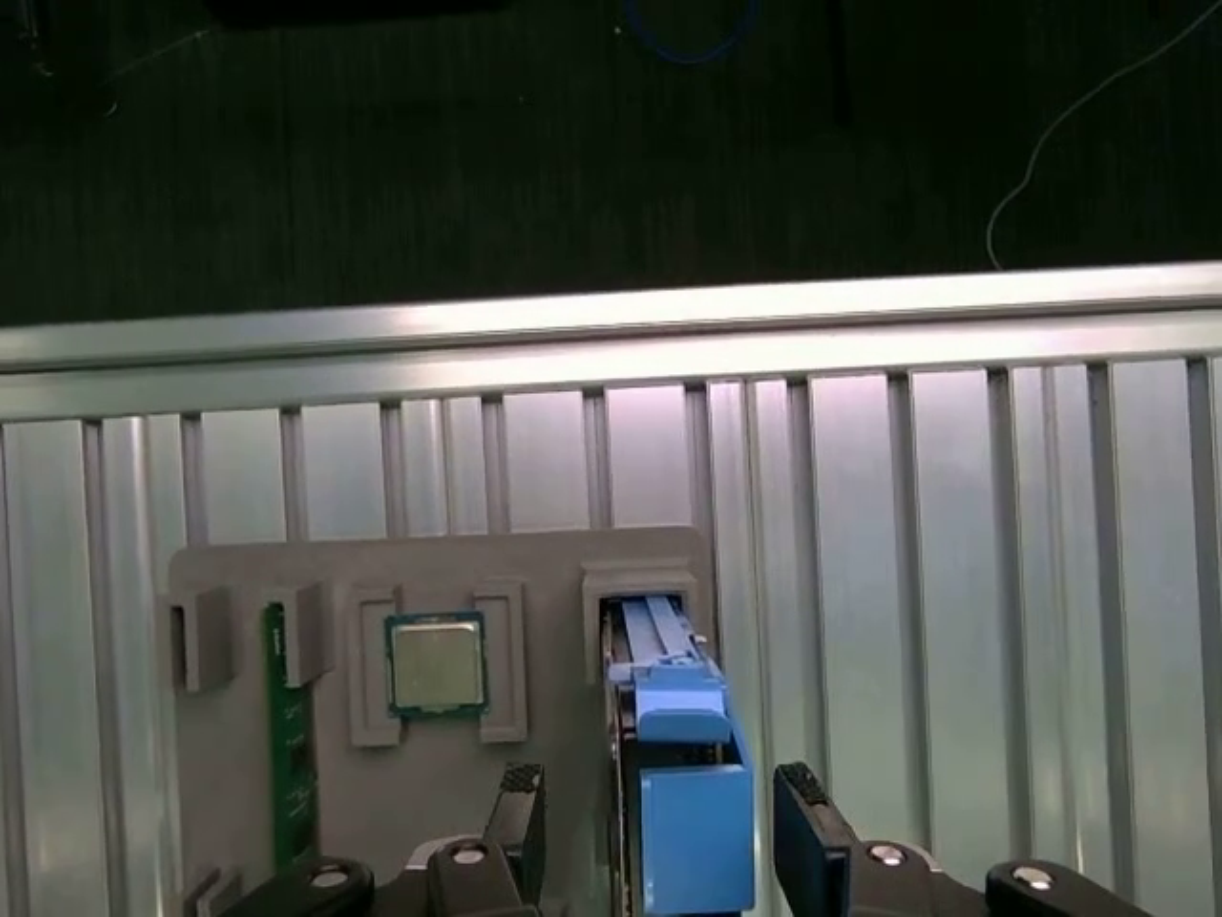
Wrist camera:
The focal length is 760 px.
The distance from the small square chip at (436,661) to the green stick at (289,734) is 0.06 m.
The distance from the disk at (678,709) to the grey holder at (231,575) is 0.22 m.
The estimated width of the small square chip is 0.04 m.
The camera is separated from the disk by 0.13 m.
